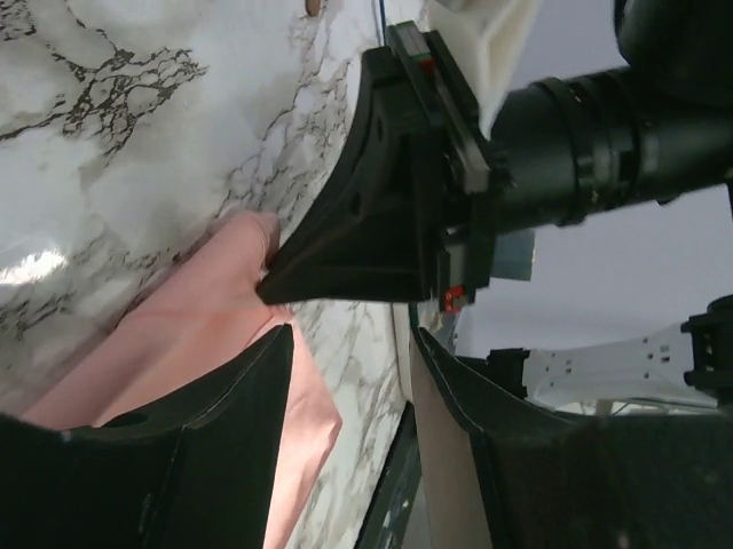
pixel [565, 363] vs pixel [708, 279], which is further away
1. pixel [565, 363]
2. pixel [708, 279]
2
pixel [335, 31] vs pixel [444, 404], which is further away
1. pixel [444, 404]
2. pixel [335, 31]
2
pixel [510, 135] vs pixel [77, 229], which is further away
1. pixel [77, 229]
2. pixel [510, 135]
2
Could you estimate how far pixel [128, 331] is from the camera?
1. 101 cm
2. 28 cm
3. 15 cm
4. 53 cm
3
